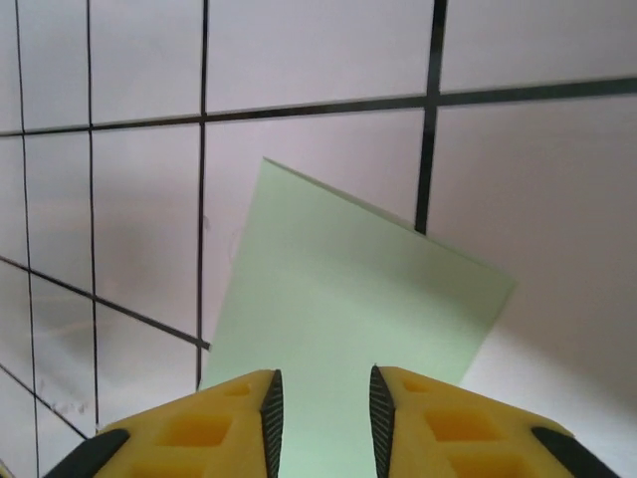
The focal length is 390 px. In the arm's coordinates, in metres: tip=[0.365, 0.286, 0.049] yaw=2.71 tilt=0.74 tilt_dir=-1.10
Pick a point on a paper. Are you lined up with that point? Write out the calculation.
Paper: pixel (339, 291)
Spot straight below the gripper: (396, 347)
Offset right in the image ~ -0.021 m
Offset up in the image ~ 0.017 m
Image right, in the arm's axes = (cos(yaw), sin(yaw)) = (cos(2.71), sin(2.71)) = (-0.908, 0.418)
Image up, in the arm's axes = (-sin(yaw), cos(yaw)) = (-0.418, -0.908)
Move = offset right * image right + offset up * image up = -0.021 * (-0.908, 0.418) + 0.017 * (-0.418, -0.908) = (0.012, -0.024) m
Target = tip + move = (0.365, 0.286) + (0.012, -0.024) = (0.377, 0.262) m
Length of the move = sqrt(0.012**2 + (-0.024)**2) = 0.027 m
Lined up (within 0.02 m)? 0.027 >= 0.02, so no
